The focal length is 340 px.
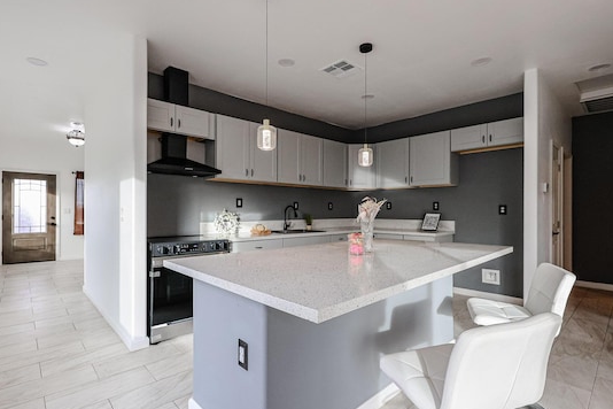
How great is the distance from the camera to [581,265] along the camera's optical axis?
4987 millimetres

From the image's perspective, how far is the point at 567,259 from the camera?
493 centimetres

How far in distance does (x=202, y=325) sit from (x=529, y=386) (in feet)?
4.85

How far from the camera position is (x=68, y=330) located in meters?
3.18

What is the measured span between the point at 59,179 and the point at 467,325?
8.51 metres

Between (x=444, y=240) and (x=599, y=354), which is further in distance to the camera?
(x=444, y=240)

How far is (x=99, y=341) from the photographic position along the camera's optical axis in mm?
2914

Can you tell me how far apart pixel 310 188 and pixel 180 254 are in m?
2.61

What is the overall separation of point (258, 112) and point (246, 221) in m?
1.45

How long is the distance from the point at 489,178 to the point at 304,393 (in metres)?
3.86

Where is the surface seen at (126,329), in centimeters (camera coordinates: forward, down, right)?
(287, 106, -153)

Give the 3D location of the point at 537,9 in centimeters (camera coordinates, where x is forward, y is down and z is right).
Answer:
(243, -136, 162)

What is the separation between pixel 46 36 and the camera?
2808 millimetres

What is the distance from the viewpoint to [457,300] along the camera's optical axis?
418 cm

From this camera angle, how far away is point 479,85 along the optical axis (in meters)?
3.88

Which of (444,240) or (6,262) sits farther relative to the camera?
(6,262)

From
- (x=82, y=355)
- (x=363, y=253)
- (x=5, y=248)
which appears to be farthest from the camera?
(x=5, y=248)

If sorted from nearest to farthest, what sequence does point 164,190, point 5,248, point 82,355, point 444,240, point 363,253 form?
1. point 363,253
2. point 82,355
3. point 164,190
4. point 444,240
5. point 5,248

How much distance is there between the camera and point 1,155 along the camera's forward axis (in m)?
6.89

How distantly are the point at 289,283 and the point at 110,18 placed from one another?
248 cm

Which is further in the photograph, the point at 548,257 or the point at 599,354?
the point at 548,257

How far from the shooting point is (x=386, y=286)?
1256 millimetres

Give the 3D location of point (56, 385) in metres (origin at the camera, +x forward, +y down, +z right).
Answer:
(2.19, 1.19, -1.64)
